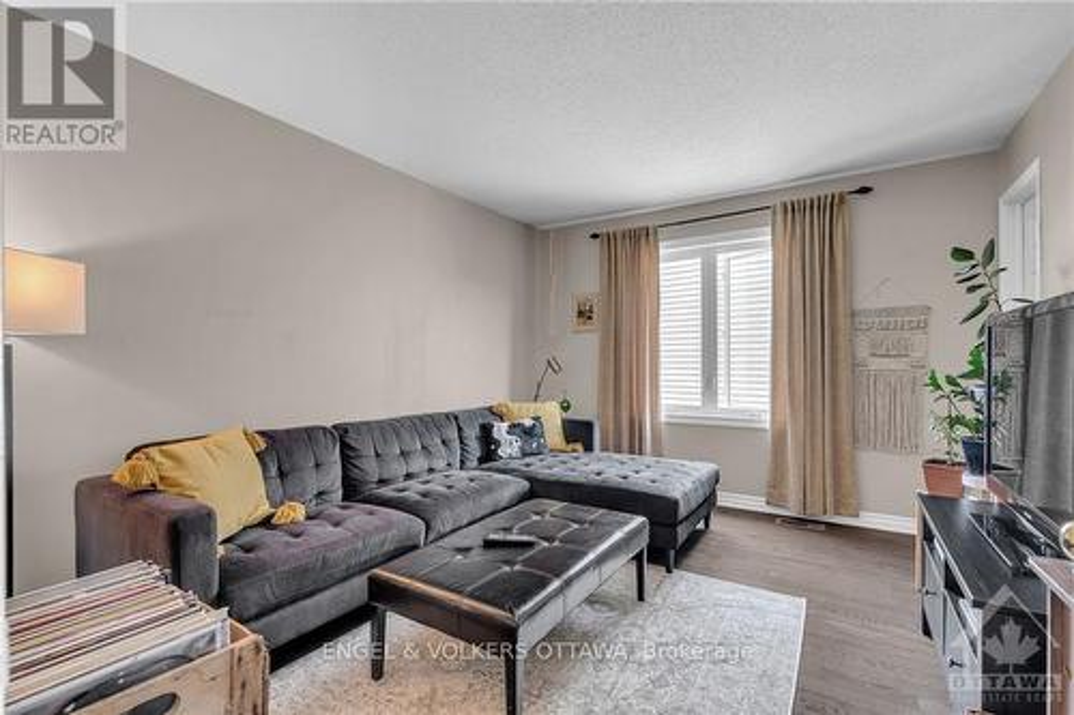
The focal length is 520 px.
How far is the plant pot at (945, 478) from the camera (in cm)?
279.7
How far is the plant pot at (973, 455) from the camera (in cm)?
244.3
